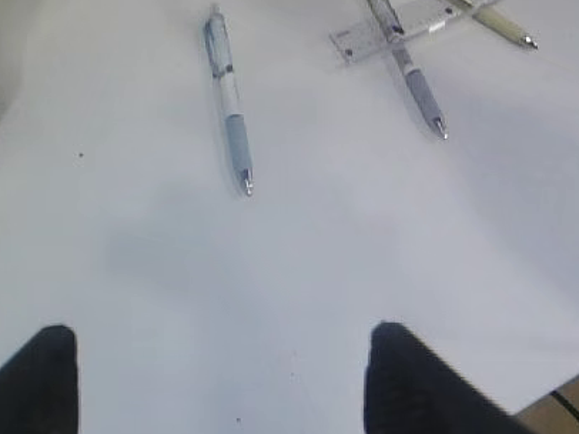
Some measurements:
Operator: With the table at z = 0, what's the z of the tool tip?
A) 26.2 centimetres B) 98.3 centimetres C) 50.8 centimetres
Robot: A) 26.2 centimetres
